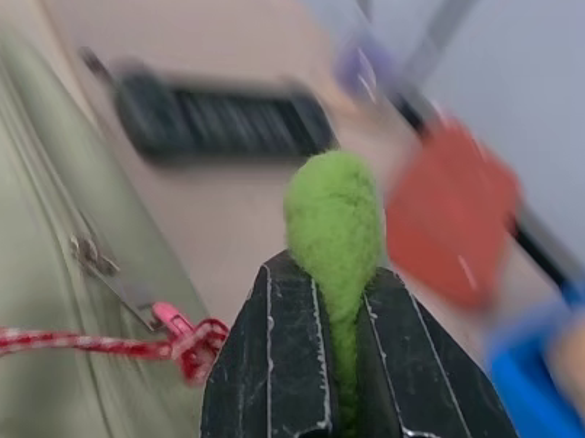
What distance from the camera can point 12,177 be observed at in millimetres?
191

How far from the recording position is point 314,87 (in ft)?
2.162

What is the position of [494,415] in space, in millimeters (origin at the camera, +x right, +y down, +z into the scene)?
(22, 22, 64)

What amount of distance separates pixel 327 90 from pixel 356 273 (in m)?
0.594

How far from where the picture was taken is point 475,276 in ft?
1.511

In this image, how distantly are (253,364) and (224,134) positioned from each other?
42.7cm

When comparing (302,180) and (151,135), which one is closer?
(302,180)

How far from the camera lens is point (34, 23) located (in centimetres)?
50.7

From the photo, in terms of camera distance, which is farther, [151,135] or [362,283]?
[151,135]

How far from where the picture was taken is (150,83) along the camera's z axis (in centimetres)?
47.0

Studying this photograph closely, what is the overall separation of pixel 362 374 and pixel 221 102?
46.1 centimetres

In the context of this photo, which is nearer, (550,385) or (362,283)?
(362,283)

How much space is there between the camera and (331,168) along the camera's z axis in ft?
0.280

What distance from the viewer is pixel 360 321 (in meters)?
0.078

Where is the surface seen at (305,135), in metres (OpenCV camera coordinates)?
(0.012, -0.078, 0.538)

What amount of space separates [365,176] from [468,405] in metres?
0.037

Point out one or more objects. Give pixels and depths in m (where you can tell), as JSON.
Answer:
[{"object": "squashed plush", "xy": [334, 216], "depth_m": 0.083}, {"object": "red-and-white cord", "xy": [39, 340]}]

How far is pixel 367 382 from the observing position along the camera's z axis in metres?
0.071
